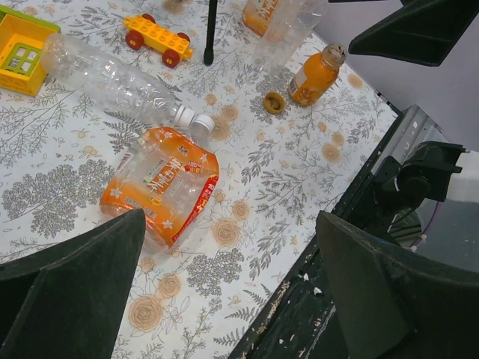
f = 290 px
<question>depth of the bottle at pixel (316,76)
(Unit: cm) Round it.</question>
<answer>~50 cm</answer>
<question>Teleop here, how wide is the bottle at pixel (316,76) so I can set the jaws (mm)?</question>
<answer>~61 mm</answer>
